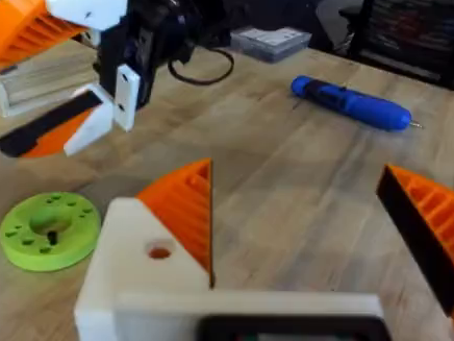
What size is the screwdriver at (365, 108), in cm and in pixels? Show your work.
Physical size ≈ 24.3 cm
Opposite edges: (290, 87), (421, 125)
Apparent size = √((421 - 290)² + (125 - 87)²) = 136 px
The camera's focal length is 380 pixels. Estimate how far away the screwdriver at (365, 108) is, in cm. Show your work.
Depth = focal length · physical size / apparent size = 380 · 24.3 / 136 = 67.9 cm
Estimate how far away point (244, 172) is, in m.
0.50
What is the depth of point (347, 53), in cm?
189.9
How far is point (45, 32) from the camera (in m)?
0.24
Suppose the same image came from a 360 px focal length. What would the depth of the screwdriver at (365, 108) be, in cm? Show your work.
Depth = focal length · physical size / apparent size = 360 · 24.3 / 136 = 64.3 cm
